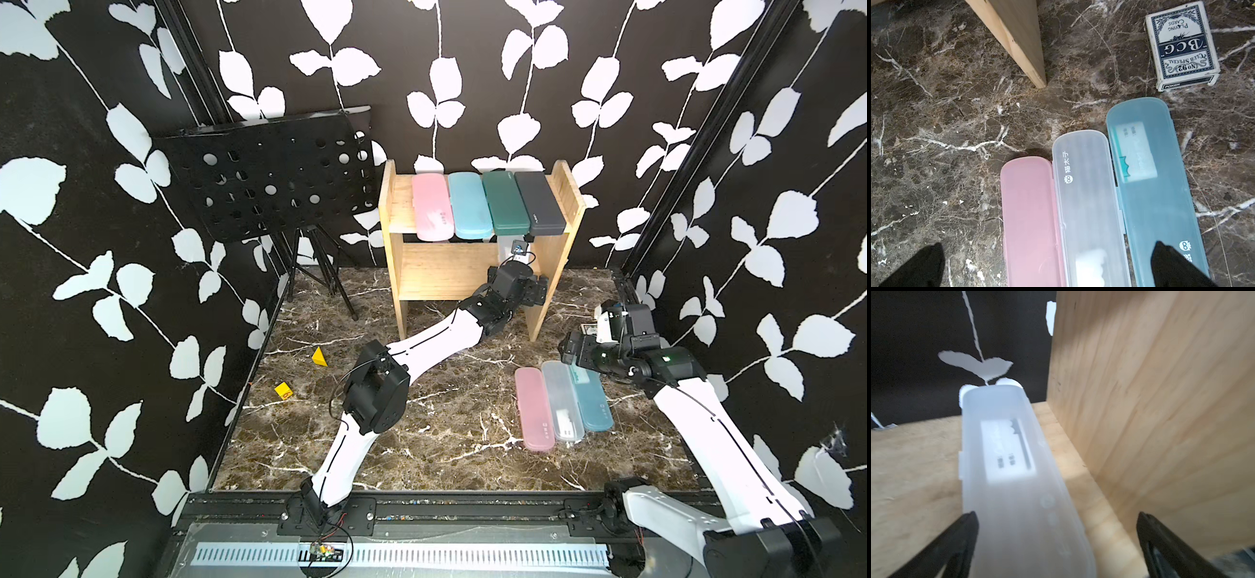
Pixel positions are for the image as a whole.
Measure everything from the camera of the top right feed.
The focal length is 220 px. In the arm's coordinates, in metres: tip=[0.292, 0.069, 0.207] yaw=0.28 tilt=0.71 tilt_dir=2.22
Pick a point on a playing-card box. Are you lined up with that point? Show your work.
Playing-card box: at (1179, 44)
Spot straight below the gripper: (1088, 203)
Gap right in the image ≈ 0.115 m
Gap up in the image ≈ 0.181 m
Image right, in the arm's axes = (cos(yaw), sin(yaw)) = (cos(0.28), sin(0.28)) = (0.961, 0.276)
Image up, in the arm's axes = (-sin(yaw), cos(yaw)) = (-0.276, 0.961)
Move = gap right × image right + gap up × image up = 0.115 × (0.961, 0.276) + 0.181 × (-0.276, 0.961) = (0.061, 0.206) m
Target = tip + move = (0.292, 0.069) + (0.061, 0.206) = (0.353, 0.275) m
Distance to move = √(0.061² + 0.206²) = 0.215 m
Lined up (within 0.02 m)? 0.215 ≥ 0.02, so no
